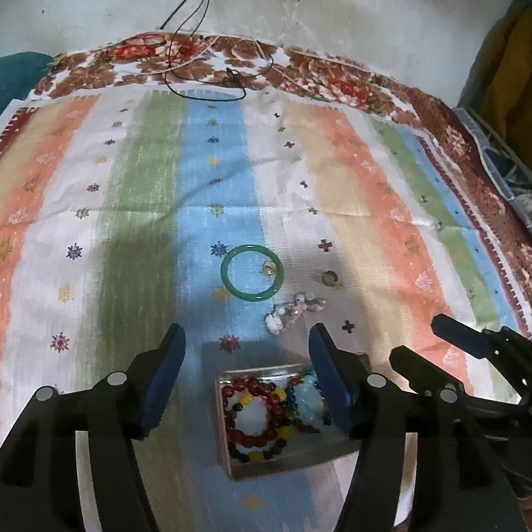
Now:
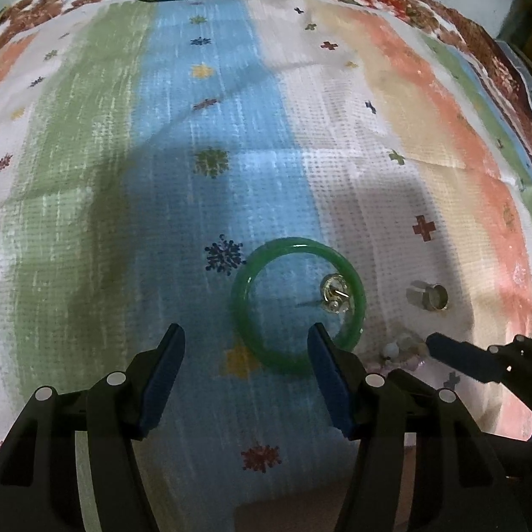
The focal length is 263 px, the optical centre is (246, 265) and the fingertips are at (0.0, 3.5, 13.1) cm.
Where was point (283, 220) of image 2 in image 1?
[246, 237]
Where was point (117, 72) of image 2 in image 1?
[166, 153]
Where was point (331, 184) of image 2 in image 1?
[272, 223]
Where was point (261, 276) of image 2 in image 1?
[235, 258]
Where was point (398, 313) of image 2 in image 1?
[304, 283]
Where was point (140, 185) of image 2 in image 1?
[182, 216]
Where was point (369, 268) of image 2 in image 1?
[288, 261]
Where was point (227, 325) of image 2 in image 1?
[218, 277]
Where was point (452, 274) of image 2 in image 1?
[342, 268]
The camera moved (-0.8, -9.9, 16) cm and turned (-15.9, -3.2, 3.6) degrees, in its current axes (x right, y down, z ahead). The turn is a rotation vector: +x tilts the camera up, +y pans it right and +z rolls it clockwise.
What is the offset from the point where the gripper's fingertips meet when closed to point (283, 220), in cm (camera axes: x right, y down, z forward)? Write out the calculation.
Match in image 1: (246, 237)
Lens distortion: small
Without the rotation = (246, 237) rotated by (15.9, 3.2, -3.6) degrees = (257, 158)
Parallax in y = 158 - 220 = -62 px
Pixels from centre = 158 - 265 = -107 px
Depth = (focal length · move down - pixels from centre · move ahead) / parallax = (263 · (-9.9) - (-107) · 16) / (-62) = (-2603.7 - (-1712)) / (-62) = -891.7 / (-62) = 14.4 cm
Right of the camera = (x - centre x) · depth / focal length = (283 - 246) · 14.4 / 263 = 2.0 cm
Down from the camera = (y - centre y) · depth / focal length = (220 - 265) · 14.4 / 263 = -2.5 cm
From the fingertips = (right, down, depth) - fingertips = (2.0, -2.5, 14.4) - (0.0, 3.5, 13.1) = (2.0, -6.0, 1.3) cm
Would closing now pinch that exact spot? no
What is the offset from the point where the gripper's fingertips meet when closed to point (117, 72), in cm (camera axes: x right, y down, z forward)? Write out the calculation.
Match in image 1: (166, 153)
Lens distortion: too large to triangulate
Depth ≈ 16.9 cm
Right of the camera ≈ -11.8 cm
Down from the camera ≈ -17.5 cm
From the fingertips = (right, down, depth) - fingertips = (-11.8, -17.5, 16.9) - (0.0, 3.5, 13.1) = (-11.8, -21.0, 3.8) cm
Would closing now pinch that exact spot? no
